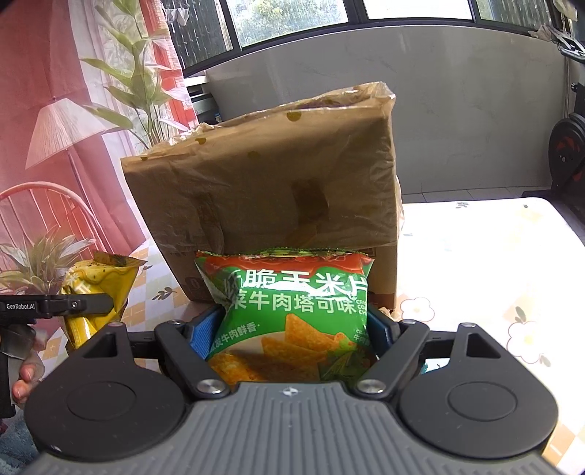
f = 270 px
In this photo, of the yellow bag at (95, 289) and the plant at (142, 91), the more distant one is the plant.
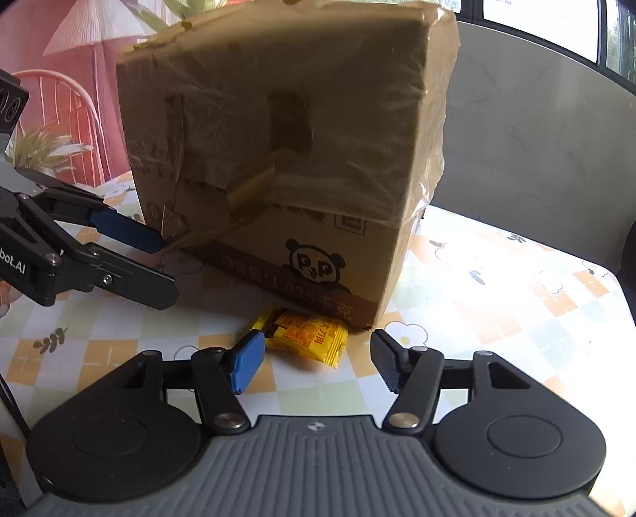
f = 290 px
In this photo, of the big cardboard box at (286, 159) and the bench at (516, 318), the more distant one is the bench.
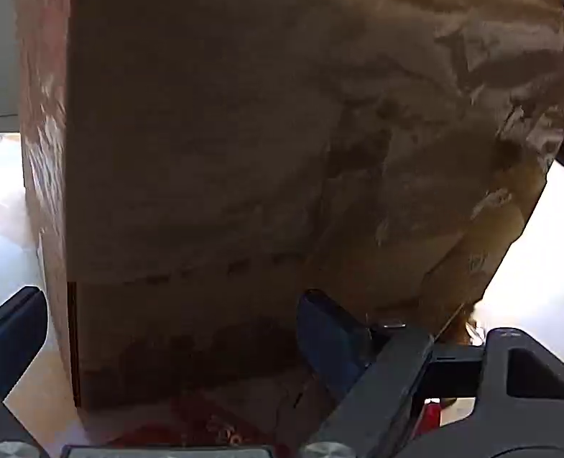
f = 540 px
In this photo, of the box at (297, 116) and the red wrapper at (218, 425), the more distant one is the red wrapper.
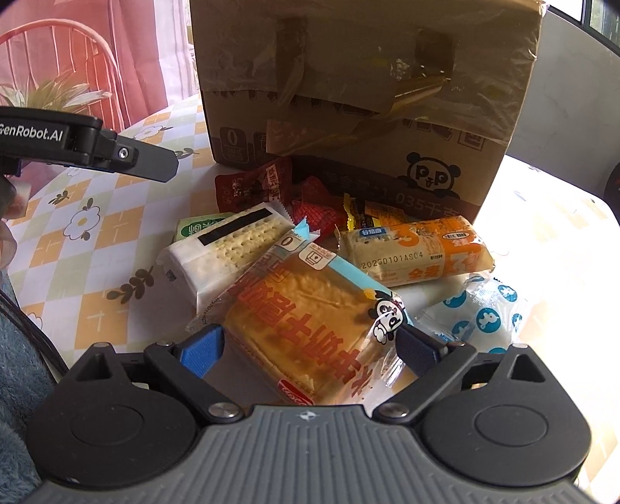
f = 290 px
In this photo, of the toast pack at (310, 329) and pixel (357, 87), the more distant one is pixel (357, 87).
